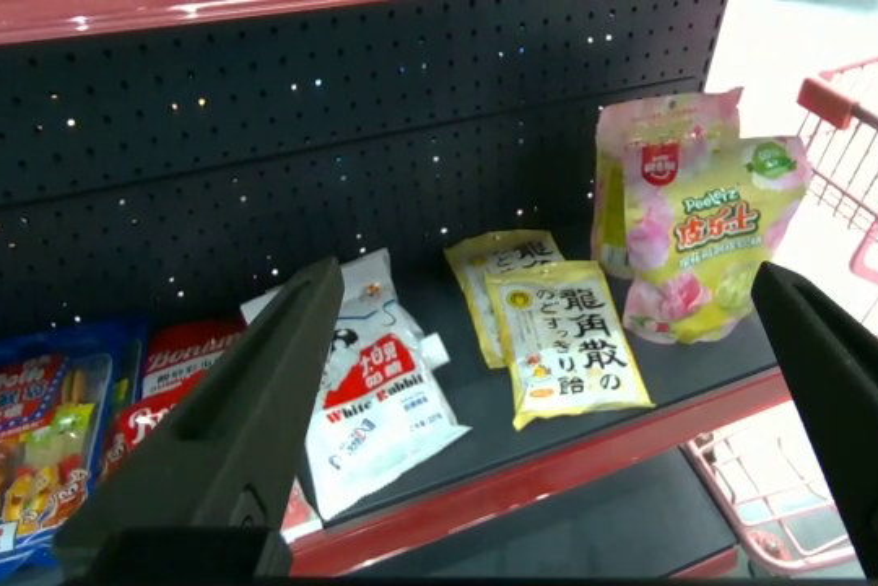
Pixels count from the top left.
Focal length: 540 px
Moving the yellow bag at column 565, row 342 horizontally to reach the cart: right or left?
Right

Which direction on screen, down or up, brings the yellow bag at column 565, row 342 to the cart?
Up

With an aperture of 0.27 m, is the gripper wide enough for the yellow bag at column 565, row 342?
Yes

